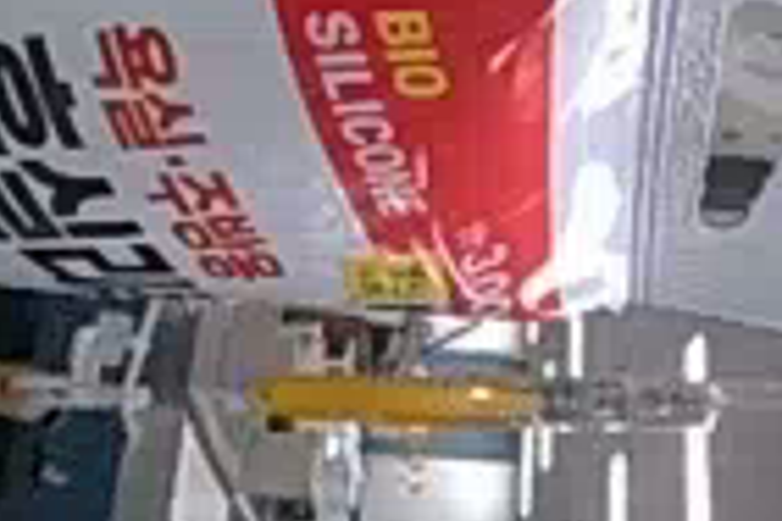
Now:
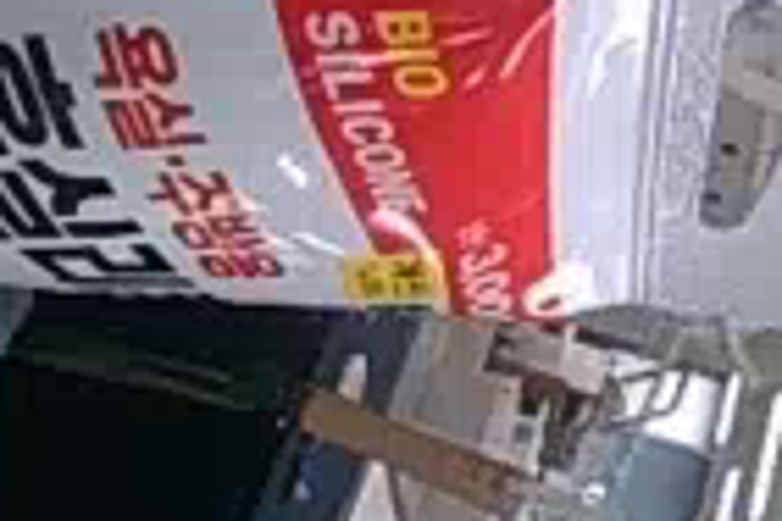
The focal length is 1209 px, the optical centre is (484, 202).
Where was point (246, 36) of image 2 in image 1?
moved
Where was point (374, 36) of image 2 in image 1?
moved
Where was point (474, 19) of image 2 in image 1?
moved
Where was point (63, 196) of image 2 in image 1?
on the gripper
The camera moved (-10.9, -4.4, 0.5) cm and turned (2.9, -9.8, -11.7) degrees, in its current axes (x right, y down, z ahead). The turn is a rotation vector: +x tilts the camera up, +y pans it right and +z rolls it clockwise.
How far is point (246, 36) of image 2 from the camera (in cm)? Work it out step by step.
Match in image 1: it moved, so can't triangulate
Depth ≈ 7.8 cm
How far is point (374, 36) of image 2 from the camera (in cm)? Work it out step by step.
Match in image 1: it moved, so can't triangulate
Depth ≈ 7.6 cm
